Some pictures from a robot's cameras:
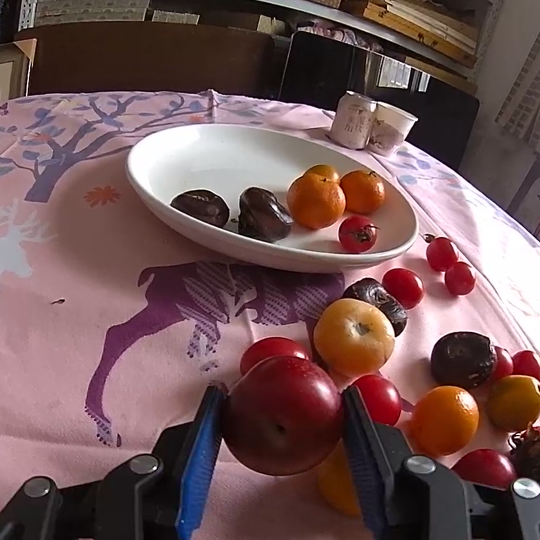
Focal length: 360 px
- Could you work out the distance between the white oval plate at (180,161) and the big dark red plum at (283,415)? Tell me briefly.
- Just about 11.4 inches.
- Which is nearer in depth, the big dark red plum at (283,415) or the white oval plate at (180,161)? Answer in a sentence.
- The big dark red plum is the nearer one.
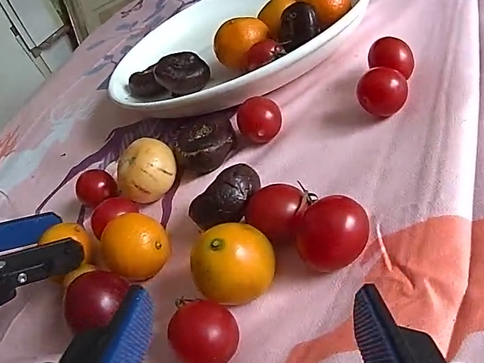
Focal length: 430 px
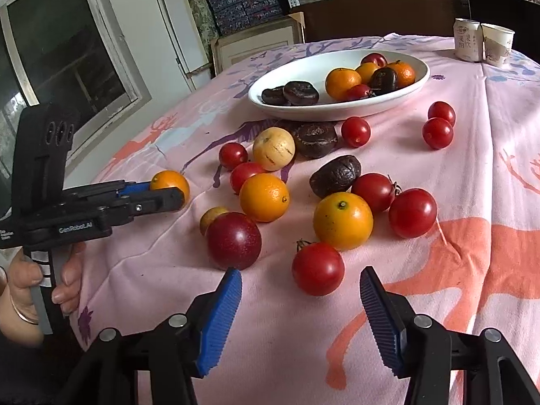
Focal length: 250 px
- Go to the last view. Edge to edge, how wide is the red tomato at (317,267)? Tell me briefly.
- Approximately 1.1 inches.
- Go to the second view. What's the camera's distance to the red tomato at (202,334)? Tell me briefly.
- Looks like 6.1 inches.
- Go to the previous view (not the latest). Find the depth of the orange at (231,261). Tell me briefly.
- Depth: 6.7 inches.
